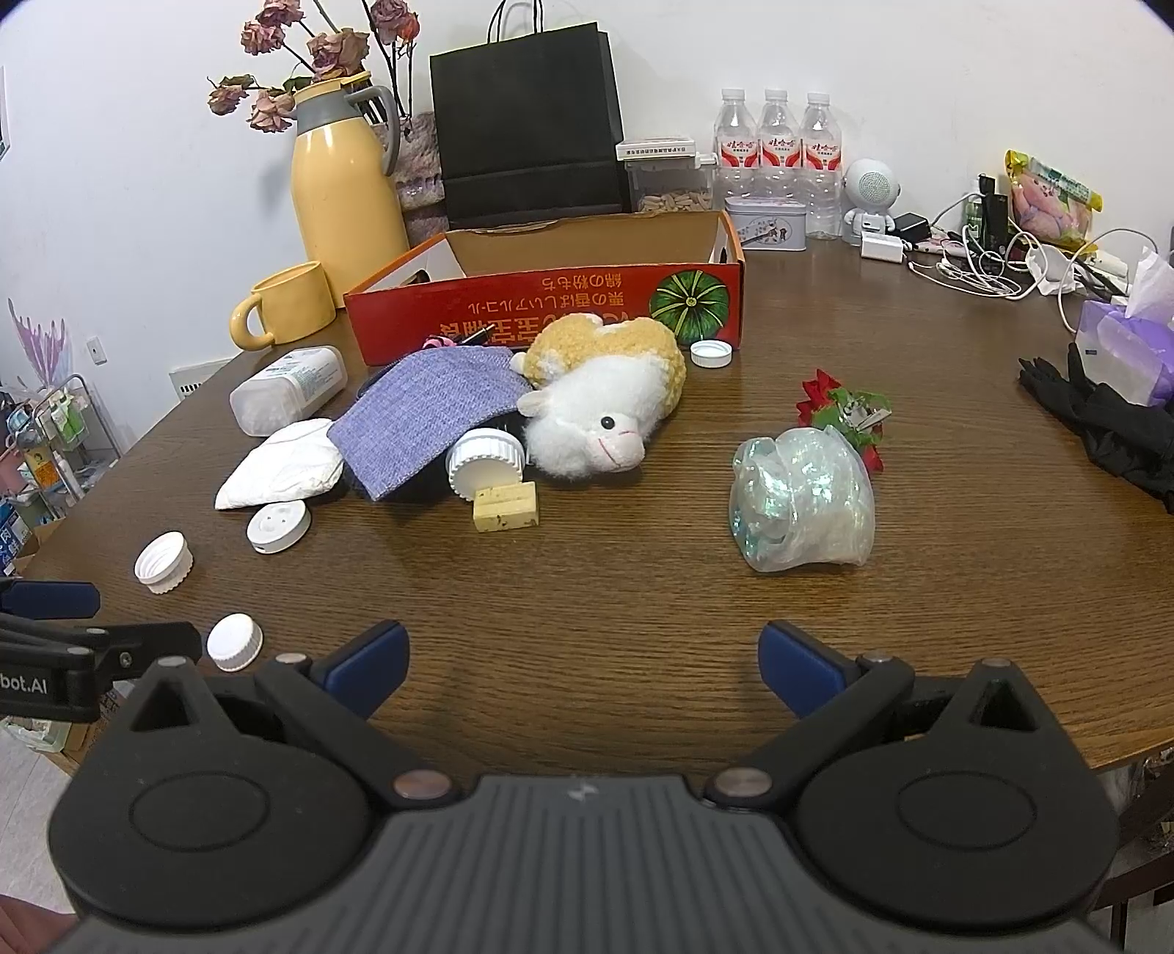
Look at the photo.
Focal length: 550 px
If the robot pushed the red artificial flower at 844,412 sideways toward the plush sheep, would it push to the left or right, as seen by the camera?

left

The arm nudges the plush sheep directly toward the red artificial flower at 844,412. In which image direction does the plush sheep move, right or left?

right

